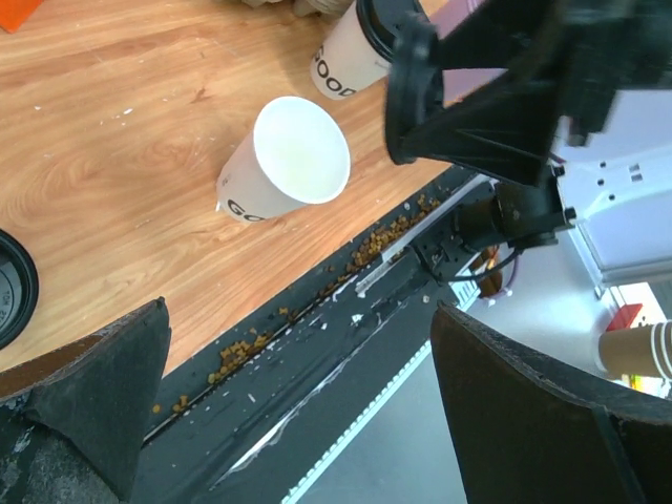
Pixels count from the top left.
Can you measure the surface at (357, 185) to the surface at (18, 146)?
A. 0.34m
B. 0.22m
A. 0.34m
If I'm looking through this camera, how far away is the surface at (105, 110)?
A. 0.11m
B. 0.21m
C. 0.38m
C. 0.38m
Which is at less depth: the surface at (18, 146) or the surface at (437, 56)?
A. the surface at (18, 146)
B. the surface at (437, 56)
B. the surface at (437, 56)
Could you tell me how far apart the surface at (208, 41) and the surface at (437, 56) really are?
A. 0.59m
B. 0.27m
B. 0.27m
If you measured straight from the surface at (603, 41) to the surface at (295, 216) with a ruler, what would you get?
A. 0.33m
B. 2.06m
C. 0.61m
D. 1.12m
A. 0.33m
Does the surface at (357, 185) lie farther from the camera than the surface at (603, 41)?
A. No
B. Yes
B. Yes
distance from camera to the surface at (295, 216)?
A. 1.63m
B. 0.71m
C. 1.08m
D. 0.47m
D. 0.47m
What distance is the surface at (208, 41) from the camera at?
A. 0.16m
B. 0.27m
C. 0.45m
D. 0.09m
C. 0.45m
